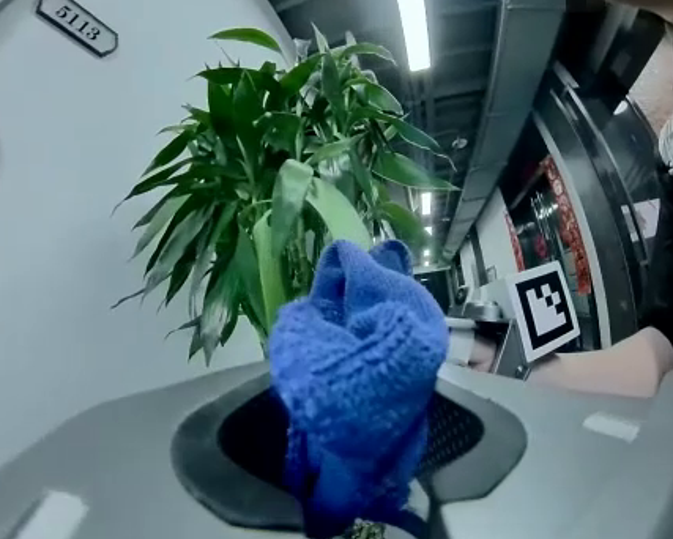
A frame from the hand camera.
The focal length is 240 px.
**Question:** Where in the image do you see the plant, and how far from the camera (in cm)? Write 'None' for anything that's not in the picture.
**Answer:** 284,191, 22 cm

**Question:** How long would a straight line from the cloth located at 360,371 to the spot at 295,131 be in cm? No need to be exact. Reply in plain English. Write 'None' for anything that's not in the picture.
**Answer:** 39 cm or so.

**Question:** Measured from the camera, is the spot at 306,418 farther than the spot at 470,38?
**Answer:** Nope.

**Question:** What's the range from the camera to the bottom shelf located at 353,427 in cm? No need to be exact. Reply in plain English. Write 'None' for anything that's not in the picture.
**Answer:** None

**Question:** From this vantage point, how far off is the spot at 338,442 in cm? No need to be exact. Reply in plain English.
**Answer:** It's roughly 7 cm from the lens.

